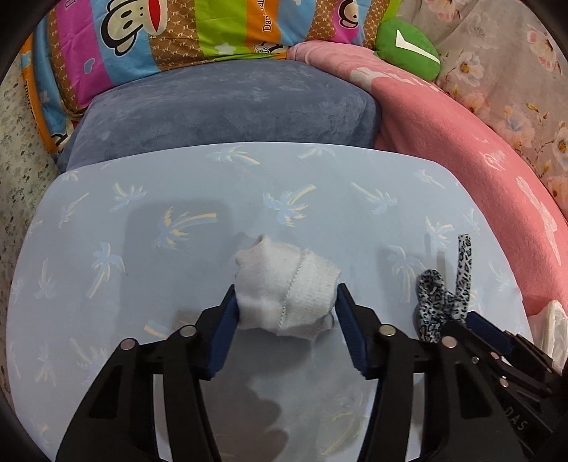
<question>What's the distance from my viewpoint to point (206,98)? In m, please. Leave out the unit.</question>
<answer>0.308</answer>
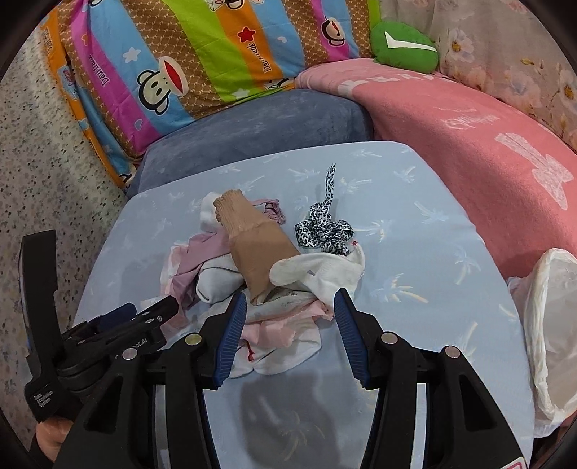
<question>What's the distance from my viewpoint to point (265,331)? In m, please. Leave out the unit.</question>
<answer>0.146</answer>
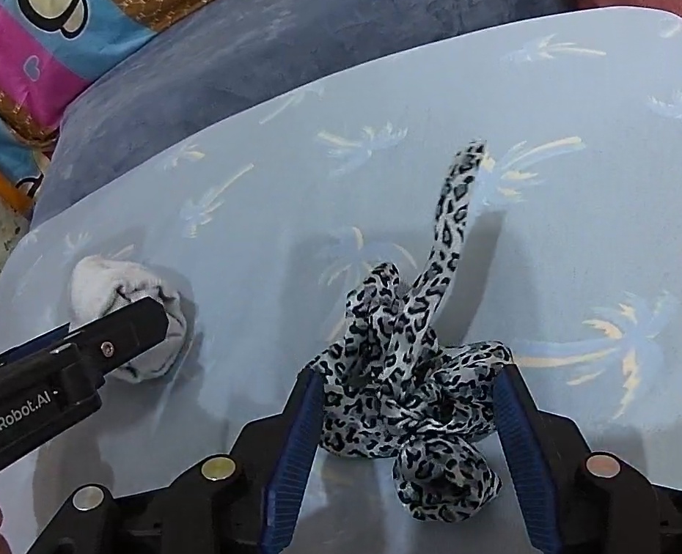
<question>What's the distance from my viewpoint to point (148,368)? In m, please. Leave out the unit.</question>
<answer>0.179</answer>
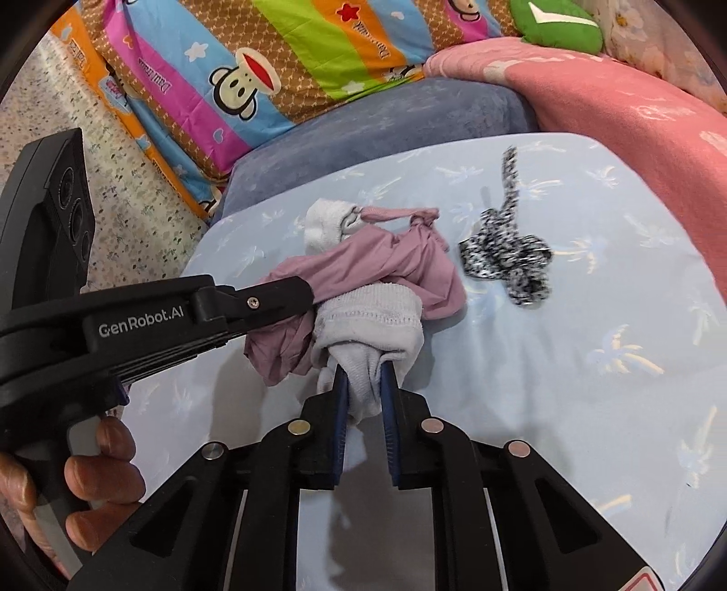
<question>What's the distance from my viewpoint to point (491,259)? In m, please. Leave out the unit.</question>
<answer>0.174</answer>
